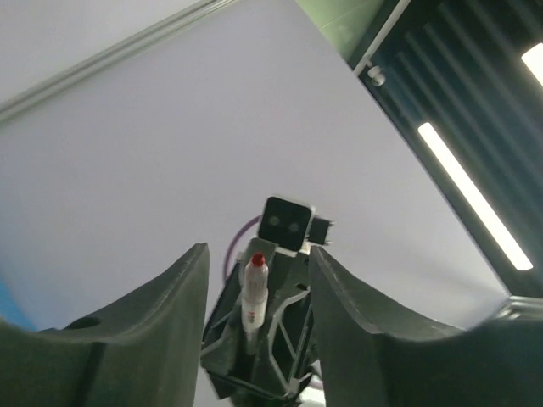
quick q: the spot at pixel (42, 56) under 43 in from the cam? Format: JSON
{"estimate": true}

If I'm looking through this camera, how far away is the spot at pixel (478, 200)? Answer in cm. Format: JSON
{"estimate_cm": 243.4}

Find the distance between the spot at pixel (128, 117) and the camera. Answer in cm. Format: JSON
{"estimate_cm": 85.6}

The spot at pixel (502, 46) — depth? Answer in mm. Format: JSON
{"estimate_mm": 1775}

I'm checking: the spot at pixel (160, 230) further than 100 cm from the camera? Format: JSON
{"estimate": false}

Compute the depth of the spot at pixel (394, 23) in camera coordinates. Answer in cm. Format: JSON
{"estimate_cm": 221.8}

